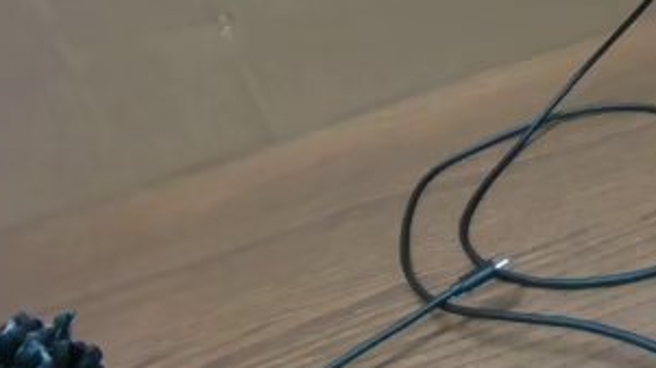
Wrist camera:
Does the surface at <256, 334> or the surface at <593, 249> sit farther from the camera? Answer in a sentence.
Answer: The farther one is the surface at <256, 334>.
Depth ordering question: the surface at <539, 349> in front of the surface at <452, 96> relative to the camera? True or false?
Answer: True.
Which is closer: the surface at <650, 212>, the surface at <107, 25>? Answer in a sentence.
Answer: That would be the surface at <650, 212>.
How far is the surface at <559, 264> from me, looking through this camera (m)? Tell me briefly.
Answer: About 0.371 meters.
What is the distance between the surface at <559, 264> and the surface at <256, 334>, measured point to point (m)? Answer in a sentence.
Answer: The distance is about 0.181 meters.
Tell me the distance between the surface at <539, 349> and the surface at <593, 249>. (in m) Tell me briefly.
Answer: About 0.072 meters.
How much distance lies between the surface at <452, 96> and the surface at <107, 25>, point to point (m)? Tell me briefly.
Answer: Estimated: 0.305 meters.
